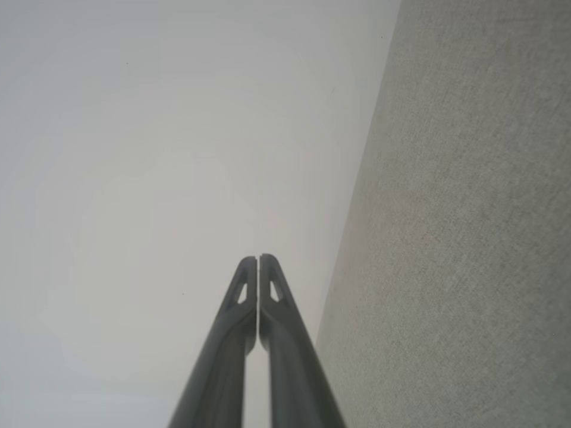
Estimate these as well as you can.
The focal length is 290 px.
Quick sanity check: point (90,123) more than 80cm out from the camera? No.
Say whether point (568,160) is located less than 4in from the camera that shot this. No.
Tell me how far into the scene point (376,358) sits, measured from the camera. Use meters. Approx. 0.324m.
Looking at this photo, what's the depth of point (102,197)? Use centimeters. Approx. 51.9cm.
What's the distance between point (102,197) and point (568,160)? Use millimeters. Approx. 603mm.
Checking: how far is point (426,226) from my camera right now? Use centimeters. Approx. 24.2cm.
